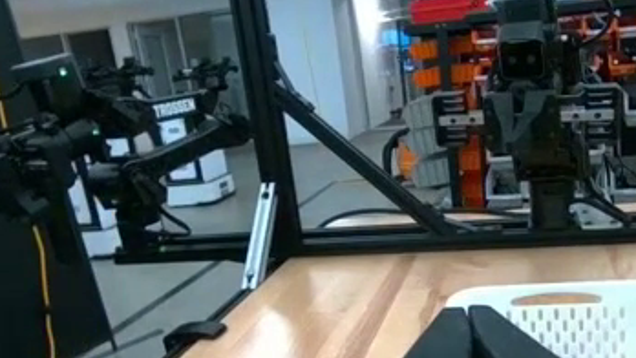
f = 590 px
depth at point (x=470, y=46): 113.1 in.
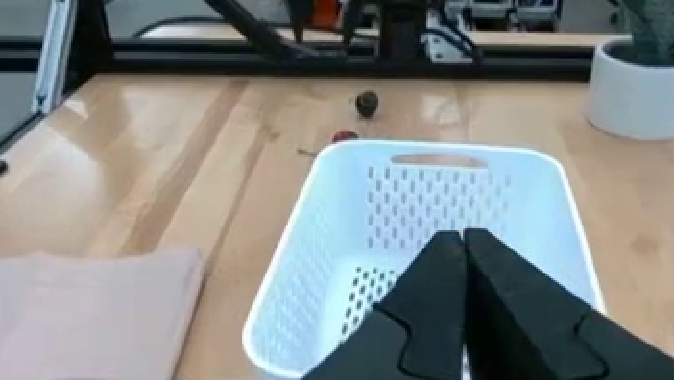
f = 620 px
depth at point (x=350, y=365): 2.4 in.
